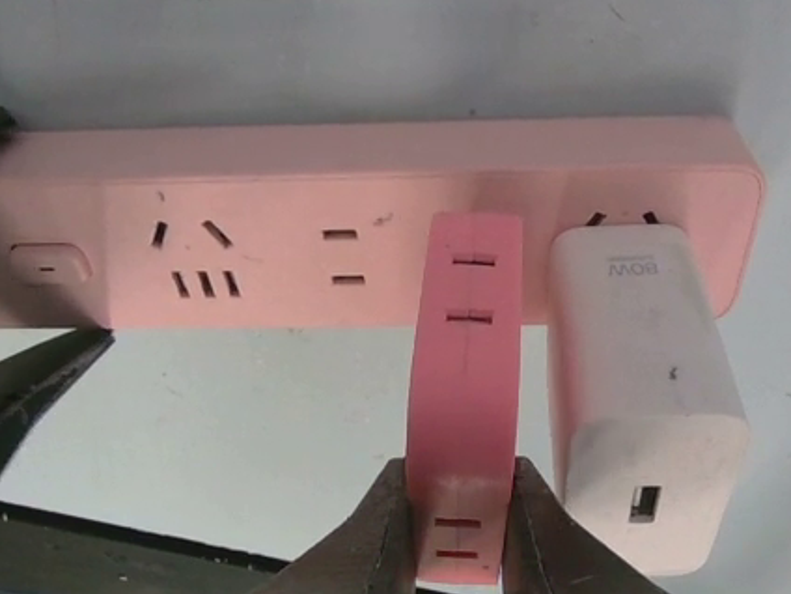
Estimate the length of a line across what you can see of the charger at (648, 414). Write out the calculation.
Physical span ~ 7.6 cm
Edges: (631, 225), (663, 575)
Apparent span = sqrt((663 - 631)**2 + (575 - 225)**2) = 351 px
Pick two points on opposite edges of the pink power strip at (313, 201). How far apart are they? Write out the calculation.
Physical span ~ 4.7 cm
Edges: (312, 127), (317, 323)
Apparent span = sqrt((317 - 312)**2 + (323 - 127)**2) = 196 px
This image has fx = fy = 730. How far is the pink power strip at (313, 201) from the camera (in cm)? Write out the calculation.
Distance from the camera = focal length * physical span / apparent span = 730 * 4.7 / 196 = 17.5 cm
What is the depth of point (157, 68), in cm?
16.9
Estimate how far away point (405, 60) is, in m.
0.165
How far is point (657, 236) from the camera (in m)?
0.159
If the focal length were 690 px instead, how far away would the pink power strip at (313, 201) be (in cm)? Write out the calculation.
Distance from the camera = focal length * physical span / apparent span = 690 * 4.7 / 196 = 16.5 cm
